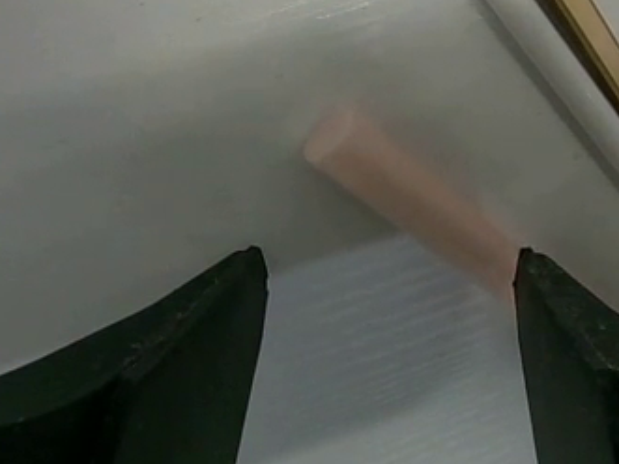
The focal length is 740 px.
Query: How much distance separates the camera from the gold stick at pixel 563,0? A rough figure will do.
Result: 14 cm
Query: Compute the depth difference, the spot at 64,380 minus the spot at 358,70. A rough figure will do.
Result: -5 cm
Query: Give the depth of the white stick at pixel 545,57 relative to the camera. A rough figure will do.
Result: 14 cm
